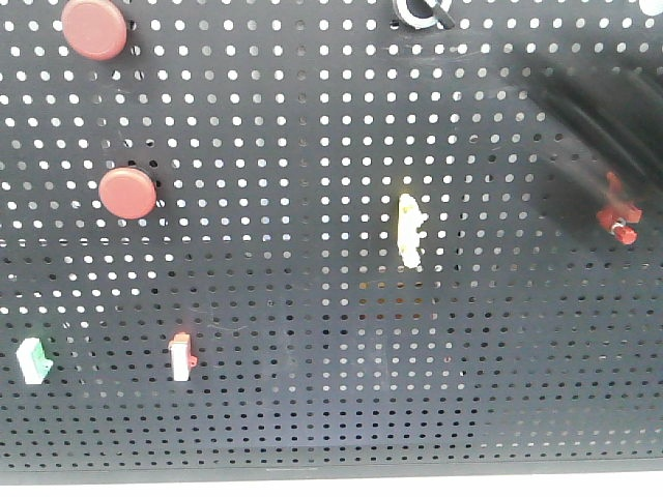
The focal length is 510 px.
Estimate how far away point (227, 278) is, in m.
0.424
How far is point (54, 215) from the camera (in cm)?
39.3
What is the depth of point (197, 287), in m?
0.426
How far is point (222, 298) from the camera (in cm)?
43.3
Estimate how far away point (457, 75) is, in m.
0.361
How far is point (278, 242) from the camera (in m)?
0.412
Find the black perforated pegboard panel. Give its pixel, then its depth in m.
(238, 237), 0.408 m
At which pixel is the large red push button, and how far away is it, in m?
(127, 193), 0.364 m
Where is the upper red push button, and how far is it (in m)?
(95, 29), 0.317 m
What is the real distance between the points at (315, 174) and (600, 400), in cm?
35.9
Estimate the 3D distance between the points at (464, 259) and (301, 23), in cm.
22.2
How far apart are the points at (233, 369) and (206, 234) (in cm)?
13.7
